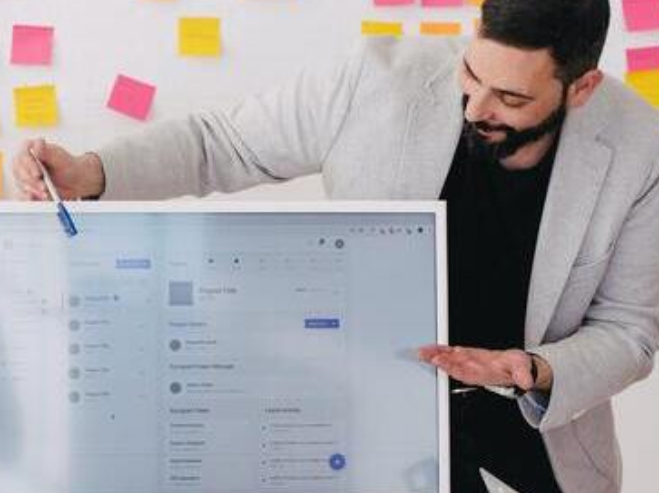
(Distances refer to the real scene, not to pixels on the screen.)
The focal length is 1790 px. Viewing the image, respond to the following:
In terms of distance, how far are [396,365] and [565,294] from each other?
1.32 feet

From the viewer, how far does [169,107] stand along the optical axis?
3.29 m

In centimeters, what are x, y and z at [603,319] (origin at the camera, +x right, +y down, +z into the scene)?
(36, 10, 240)

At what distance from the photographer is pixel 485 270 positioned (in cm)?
243

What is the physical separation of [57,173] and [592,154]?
0.70m

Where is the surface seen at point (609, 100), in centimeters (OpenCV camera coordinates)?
(38, -20, 245)

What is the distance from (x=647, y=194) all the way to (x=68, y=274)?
0.83 m

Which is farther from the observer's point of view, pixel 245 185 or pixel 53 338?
pixel 245 185

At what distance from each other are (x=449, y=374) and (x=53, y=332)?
465 mm

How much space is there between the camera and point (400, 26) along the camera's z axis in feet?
10.9

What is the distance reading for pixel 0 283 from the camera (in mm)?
2028

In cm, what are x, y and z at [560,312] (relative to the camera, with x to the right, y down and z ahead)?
(30, 9, 240)

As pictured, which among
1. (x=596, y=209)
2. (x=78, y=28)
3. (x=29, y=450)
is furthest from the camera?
(x=78, y=28)

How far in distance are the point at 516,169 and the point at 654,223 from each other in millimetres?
198

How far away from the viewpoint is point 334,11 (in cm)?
333

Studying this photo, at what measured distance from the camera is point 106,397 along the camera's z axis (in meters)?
2.04

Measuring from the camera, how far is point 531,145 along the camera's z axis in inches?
94.6

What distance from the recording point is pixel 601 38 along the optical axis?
2.33m

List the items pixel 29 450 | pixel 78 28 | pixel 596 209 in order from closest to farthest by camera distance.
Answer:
1. pixel 29 450
2. pixel 596 209
3. pixel 78 28

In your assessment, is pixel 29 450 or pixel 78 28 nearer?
pixel 29 450

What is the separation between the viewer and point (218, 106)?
3300mm

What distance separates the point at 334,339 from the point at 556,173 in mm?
474
